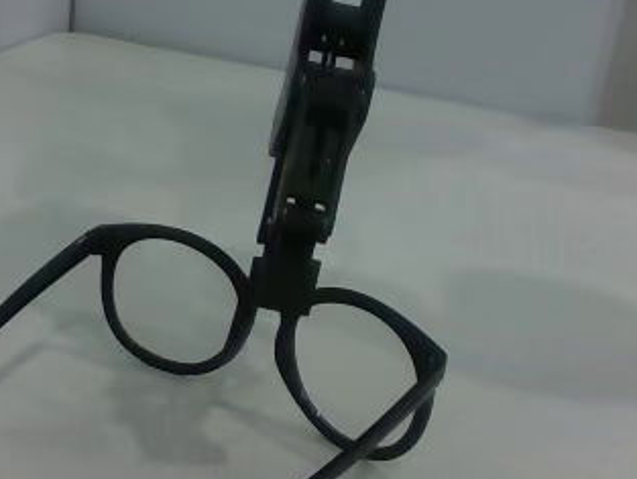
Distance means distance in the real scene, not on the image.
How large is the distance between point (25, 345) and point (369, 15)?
0.18m

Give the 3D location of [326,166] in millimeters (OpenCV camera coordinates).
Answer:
(2, -23, 385)

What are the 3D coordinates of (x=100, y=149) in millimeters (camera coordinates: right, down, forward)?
(-122, -51, 692)

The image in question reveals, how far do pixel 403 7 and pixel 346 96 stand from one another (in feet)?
1.66

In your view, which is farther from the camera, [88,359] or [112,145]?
[112,145]

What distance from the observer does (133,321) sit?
49.5 centimetres

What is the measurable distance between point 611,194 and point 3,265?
366 mm

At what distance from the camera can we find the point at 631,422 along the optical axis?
0.47 m

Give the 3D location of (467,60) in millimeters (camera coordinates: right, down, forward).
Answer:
(100, -122, 876)

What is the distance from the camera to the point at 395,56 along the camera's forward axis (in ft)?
2.91

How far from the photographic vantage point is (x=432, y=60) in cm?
88.1

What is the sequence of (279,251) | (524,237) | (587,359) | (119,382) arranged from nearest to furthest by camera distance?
(279,251), (119,382), (587,359), (524,237)

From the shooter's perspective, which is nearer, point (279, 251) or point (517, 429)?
point (279, 251)

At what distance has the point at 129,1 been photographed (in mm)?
928

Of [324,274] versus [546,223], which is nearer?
[324,274]

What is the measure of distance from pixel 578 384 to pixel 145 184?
10.14 inches

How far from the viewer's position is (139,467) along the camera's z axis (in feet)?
1.29

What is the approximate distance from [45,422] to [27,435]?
0.40 inches

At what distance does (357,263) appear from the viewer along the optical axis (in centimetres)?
58.5

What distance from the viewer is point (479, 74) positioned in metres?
0.88

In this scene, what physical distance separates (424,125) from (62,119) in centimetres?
23.8

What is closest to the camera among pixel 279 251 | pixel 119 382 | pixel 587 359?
pixel 279 251

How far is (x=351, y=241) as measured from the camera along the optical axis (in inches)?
24.10
